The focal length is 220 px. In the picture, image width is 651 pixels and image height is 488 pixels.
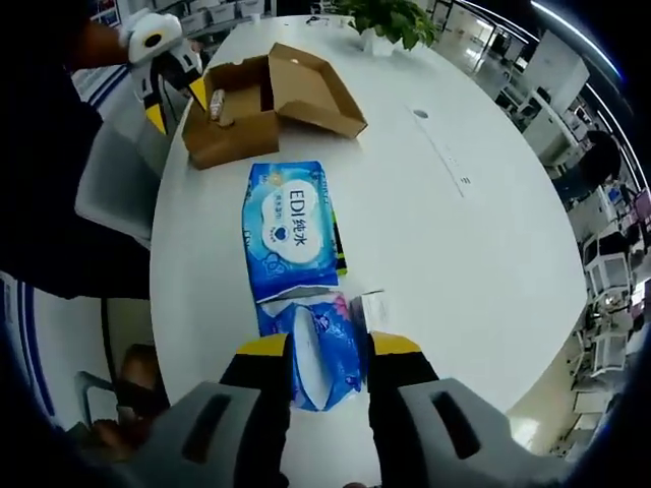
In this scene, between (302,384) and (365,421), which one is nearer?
(302,384)

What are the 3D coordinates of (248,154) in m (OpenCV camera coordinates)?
(-0.134, -0.149, 0.331)

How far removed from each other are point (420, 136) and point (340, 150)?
19.8 cm

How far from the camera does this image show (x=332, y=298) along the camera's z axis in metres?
0.228

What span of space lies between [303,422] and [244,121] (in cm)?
42.6

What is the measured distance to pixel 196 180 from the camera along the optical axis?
32.0 cm

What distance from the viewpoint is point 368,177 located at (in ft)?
1.115

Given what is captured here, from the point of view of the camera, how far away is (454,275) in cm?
28.8

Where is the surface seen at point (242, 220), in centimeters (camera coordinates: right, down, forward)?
(-11.1, -2.7, 26.9)

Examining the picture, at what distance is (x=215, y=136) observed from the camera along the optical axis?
0.271m

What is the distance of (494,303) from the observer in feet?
0.896

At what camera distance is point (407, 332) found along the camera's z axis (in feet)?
0.835

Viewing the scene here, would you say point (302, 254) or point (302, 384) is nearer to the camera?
point (302, 384)

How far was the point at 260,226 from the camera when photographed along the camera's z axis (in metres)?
0.261

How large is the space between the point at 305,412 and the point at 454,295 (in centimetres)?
26.8

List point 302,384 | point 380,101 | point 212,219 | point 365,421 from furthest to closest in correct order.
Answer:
point 380,101, point 212,219, point 365,421, point 302,384

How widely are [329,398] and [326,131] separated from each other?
421 mm

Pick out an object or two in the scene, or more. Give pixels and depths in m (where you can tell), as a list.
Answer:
- small white carton [372,304]: 0.206 m
- shoe box [260,103]: 0.403 m
- flowered pack [328,351]: 0.195 m
- wipes pack [290,226]: 0.261 m
- round table [488,224]: 0.329 m
- potted plant [392,15]
